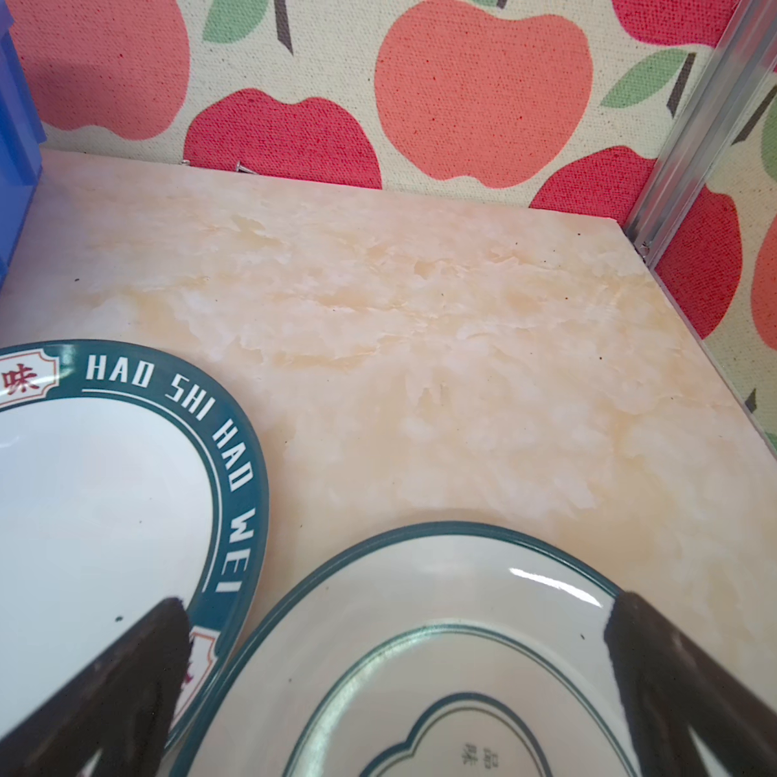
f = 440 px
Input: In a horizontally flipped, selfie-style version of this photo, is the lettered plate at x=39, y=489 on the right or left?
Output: Right.
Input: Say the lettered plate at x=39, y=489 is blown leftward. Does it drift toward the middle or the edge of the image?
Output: The edge.
